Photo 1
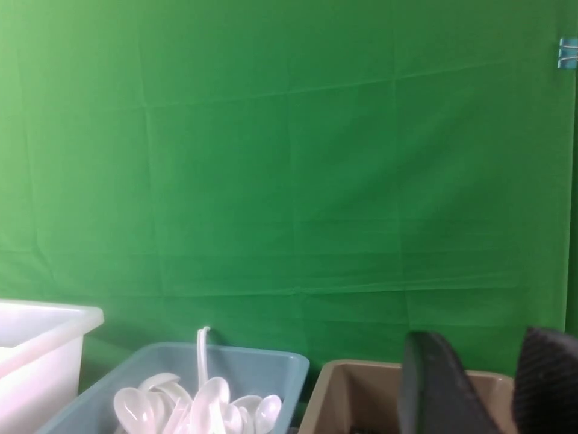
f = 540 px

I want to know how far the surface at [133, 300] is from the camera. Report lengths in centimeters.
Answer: Around 72.8 cm
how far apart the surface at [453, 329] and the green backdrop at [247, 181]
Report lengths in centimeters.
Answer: Around 30.2 cm
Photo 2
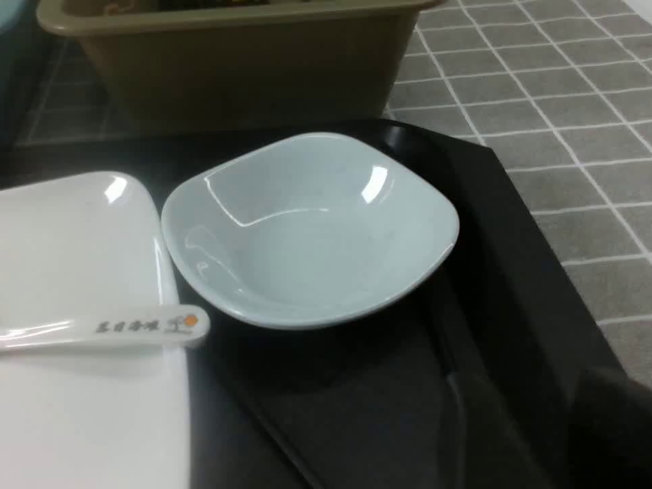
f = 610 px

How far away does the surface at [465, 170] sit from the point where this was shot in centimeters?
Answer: Around 30.8 cm
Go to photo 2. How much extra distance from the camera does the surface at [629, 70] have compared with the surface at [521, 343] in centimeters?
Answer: Around 19.1 cm
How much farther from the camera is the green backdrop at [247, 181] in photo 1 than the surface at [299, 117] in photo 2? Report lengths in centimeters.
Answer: 27.6 cm
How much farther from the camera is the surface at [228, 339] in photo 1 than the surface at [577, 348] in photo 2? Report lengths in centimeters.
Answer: 49.4 cm
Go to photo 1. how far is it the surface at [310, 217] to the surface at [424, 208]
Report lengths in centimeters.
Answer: Around 13.1 cm
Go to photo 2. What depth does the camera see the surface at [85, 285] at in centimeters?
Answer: Around 29.1 cm
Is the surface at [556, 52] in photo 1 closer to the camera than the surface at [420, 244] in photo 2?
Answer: Nope
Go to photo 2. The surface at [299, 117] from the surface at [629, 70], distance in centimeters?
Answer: Around 22.7 cm
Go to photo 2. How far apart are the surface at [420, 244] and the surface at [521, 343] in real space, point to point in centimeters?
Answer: Around 7.1 cm
